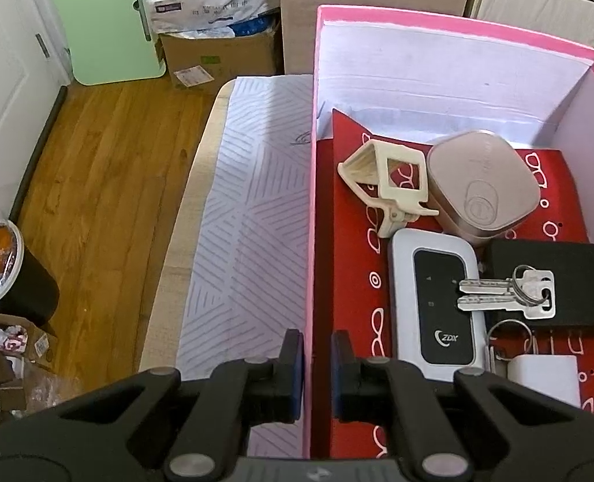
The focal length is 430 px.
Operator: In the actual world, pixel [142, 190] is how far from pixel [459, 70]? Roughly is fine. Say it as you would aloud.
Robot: nine hundred eighty-nine millimetres
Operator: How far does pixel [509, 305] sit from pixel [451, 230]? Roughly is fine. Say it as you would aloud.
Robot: sixty-two millimetres
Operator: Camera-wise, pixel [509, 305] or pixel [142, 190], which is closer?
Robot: pixel [509, 305]
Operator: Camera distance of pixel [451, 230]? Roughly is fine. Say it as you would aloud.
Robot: two hundred seventy-five millimetres
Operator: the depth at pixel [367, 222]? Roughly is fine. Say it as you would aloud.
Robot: two hundred seventy millimetres
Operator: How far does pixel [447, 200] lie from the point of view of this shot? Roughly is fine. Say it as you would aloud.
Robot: two hundred sixty-nine millimetres
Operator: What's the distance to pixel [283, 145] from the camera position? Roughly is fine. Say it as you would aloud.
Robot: three hundred fifty-three millimetres
